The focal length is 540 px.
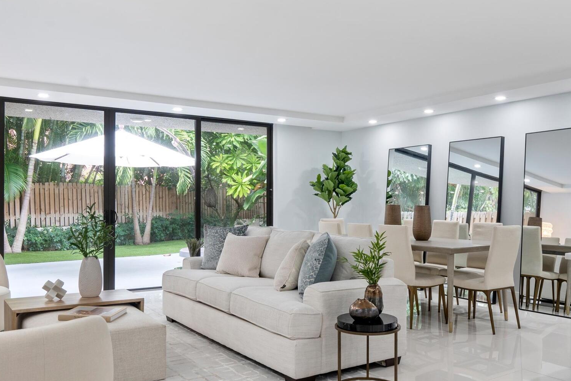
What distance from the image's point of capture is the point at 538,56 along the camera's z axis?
491 cm

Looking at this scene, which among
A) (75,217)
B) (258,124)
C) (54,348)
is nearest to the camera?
(54,348)

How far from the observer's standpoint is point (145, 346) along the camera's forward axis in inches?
142

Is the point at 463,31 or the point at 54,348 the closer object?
the point at 54,348

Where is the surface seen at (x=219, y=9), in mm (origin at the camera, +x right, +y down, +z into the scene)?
(-454, -1264, 3862)

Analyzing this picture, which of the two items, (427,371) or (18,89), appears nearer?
(427,371)

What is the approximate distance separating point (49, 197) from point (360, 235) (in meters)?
3.92

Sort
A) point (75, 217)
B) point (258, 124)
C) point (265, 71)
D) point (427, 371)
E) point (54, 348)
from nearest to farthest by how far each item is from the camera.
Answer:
1. point (54, 348)
2. point (427, 371)
3. point (265, 71)
4. point (75, 217)
5. point (258, 124)

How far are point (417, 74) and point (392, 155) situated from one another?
277 centimetres

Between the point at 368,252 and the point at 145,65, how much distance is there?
2.92m

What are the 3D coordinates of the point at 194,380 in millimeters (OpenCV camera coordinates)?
(-600, 1270, 3624)

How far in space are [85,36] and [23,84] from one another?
1999mm

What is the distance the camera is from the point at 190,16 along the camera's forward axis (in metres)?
4.01

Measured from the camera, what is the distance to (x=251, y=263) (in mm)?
4901

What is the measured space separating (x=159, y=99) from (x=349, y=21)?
3.54m

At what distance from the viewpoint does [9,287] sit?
6257 mm

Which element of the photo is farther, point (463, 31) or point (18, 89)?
point (18, 89)

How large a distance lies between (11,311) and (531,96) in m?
5.68

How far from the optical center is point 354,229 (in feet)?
21.1

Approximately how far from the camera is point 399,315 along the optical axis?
12.3 feet

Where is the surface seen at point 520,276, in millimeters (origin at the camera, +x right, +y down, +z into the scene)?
(2698, 987, 6048)

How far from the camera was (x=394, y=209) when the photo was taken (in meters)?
5.50

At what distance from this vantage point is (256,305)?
385 centimetres
